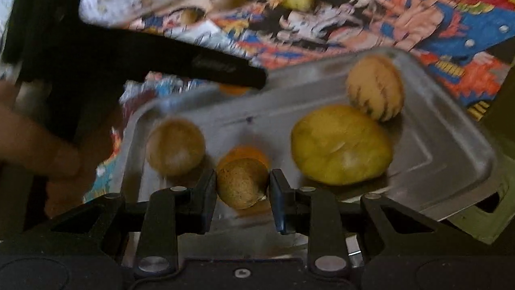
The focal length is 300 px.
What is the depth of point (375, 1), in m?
0.404
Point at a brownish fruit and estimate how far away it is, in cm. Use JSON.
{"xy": [175, 149], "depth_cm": 22.7}
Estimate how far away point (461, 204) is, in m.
0.145
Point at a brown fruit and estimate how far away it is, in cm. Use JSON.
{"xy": [242, 180], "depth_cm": 11.6}
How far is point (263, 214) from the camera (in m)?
0.201
